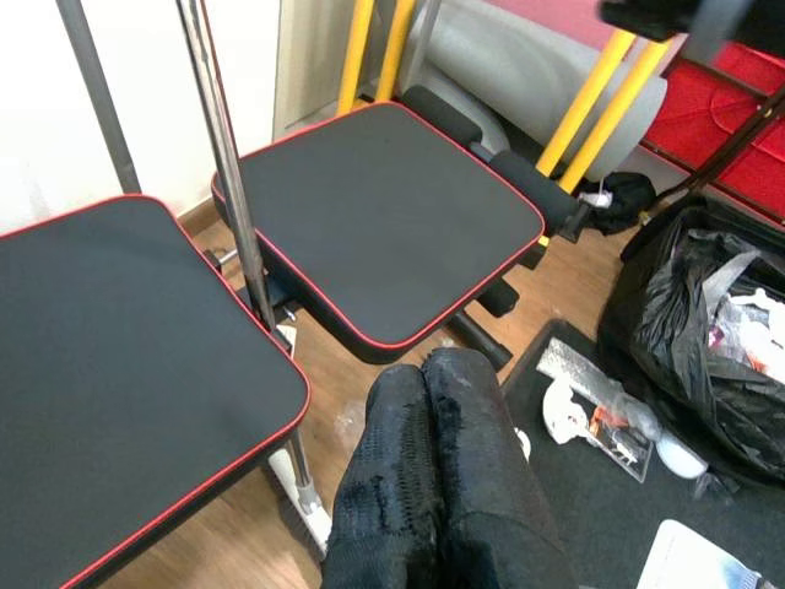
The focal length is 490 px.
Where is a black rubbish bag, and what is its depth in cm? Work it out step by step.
Pixel: (702, 252)
Opposite edges: (691, 196), (691, 446)
Size in pixels = 446 − 196 = 250 px
Real size ≈ 48.4 cm
Distance = focal length × real size / size in pixels = 490 × 48.4 / 250 = 94.9 cm
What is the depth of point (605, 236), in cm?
130.7
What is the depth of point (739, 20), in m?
0.177
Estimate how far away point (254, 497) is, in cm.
70.9
